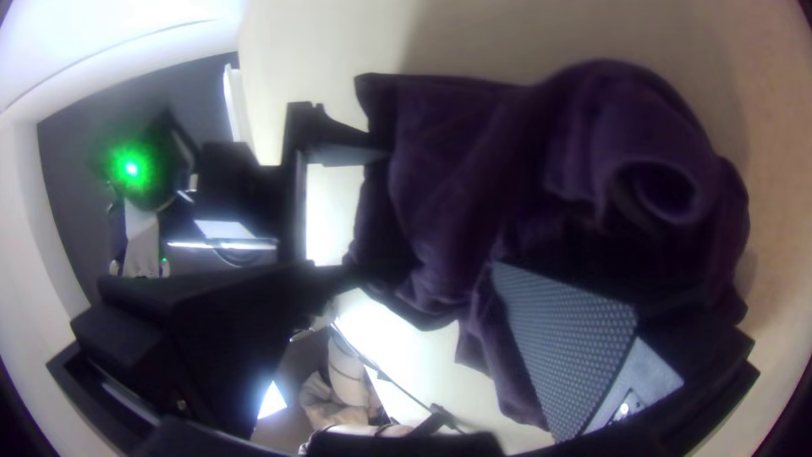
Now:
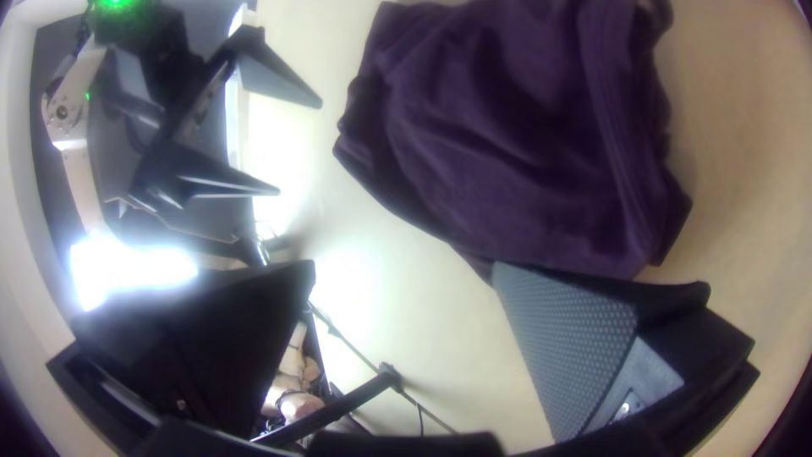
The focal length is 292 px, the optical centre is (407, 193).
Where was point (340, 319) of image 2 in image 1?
[388, 366]
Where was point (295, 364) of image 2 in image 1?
[359, 394]
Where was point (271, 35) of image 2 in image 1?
[259, 95]
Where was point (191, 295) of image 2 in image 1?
on the gripper
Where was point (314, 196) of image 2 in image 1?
[336, 256]
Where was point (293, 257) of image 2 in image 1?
[331, 310]
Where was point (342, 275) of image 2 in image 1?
[380, 328]
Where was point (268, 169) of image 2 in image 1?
hidden
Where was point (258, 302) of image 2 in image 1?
on the gripper
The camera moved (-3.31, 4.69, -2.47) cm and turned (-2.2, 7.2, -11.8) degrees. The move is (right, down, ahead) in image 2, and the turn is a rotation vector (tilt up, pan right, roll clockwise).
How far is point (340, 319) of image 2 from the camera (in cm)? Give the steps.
In image 1: (388, 366)
Lens distortion: too large to triangulate
Depth ≈ 47.9 cm
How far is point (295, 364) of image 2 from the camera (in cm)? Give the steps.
In image 1: (359, 394)
Lens distortion: too large to triangulate
Depth ≈ 179.5 cm
